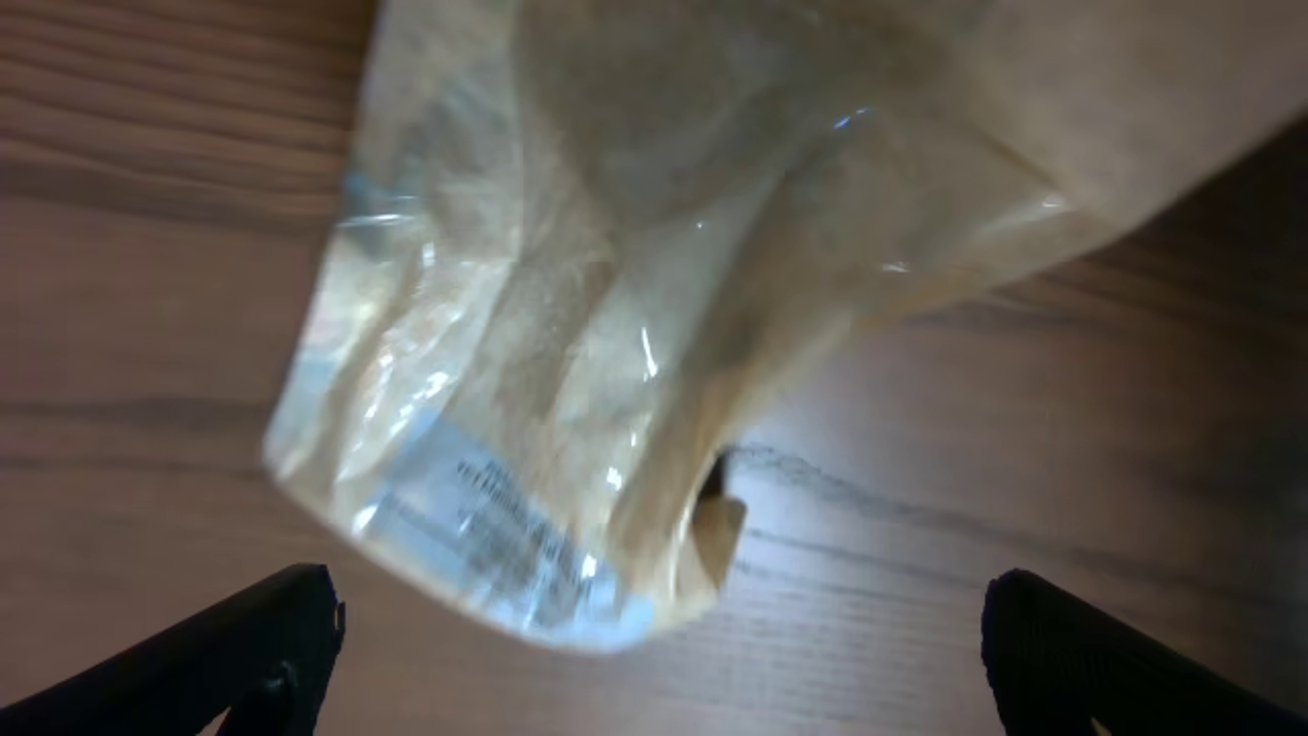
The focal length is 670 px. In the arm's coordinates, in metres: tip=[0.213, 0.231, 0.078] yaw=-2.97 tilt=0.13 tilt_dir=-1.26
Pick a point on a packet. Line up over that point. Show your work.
Packet: pixel (675, 185)
Spot straight below the gripper: (657, 482)
Offset right in the picture ≈ 0.002 m
Offset up in the picture ≈ 0.055 m
Picture right, in the arm's axes = (cos(yaw), sin(yaw)) = (cos(-2.97), sin(-2.97)) = (-0.985, -0.171)
Picture up, in the arm's axes = (-sin(yaw), cos(yaw)) = (0.171, -0.985)
Move = offset right * picture right + offset up * picture up = 0.002 * (-0.985, -0.171) + 0.055 * (0.171, -0.985) = (0.007, -0.055) m
Goal = tip + move = (0.213, 0.231) + (0.007, -0.055) = (0.220, 0.176) m
Length of the move = sqrt(0.007^2 + (-0.055)^2) = 0.055 m
Lined up before moving (within 0.02 m)? 0.055 >= 0.02, so no
